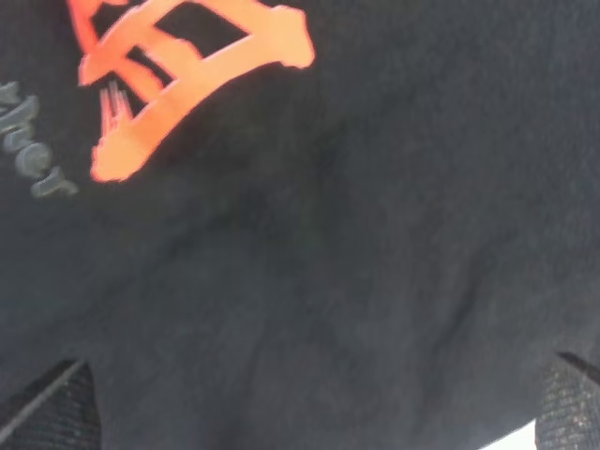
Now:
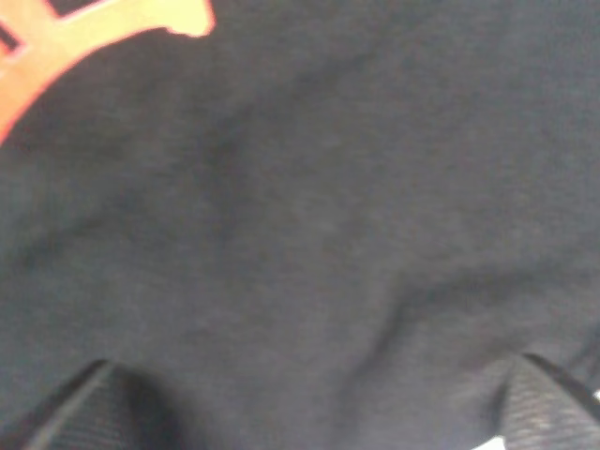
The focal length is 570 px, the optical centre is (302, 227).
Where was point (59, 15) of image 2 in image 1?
[202, 55]
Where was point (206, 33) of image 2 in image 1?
[310, 64]
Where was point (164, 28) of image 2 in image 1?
[279, 62]
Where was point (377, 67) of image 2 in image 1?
[447, 85]
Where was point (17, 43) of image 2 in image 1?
[170, 79]
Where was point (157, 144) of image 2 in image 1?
[274, 154]
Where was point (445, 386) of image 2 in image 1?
[514, 348]
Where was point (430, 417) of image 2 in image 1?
[502, 375]
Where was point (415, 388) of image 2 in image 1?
[488, 350]
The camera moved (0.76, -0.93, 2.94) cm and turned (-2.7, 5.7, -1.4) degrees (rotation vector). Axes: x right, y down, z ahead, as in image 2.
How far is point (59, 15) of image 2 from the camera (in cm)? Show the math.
In image 1: (202, 55)
Lens distortion: small
Without the rotation = (202, 55) rotated by (2.7, -5.7, 1.4) degrees = (145, 18)
Shift in x = 145 − 59 = 86 px
Pixels from centre = 145 − 302 = -157 px
Depth = (focal length × move right − pixels from centre × move ahead) / shift = (570 × 0.76 − (-157) × 2.94) / 86 = (433.2 − (-461.58)) / 86 = 894.78 / 86 = 10.4 cm
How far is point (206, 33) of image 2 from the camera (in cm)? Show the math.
In image 1: (310, 64)
Lens distortion: small
Without the rotation = (310, 64) rotated by (2.7, -5.7, 1.4) degrees = (257, 33)
Shift in x = 257 − 206 = 51 px
Pixels from centre = 257 − 302 = -45 px
Depth = (focal length × move right − pixels from centre × move ahead) / shift = (570 × 0.76 − (-45) × 2.94) / 51 = (433.2 − (-132.3)) / 51 = 565.5 / 51 = 11.1 cm
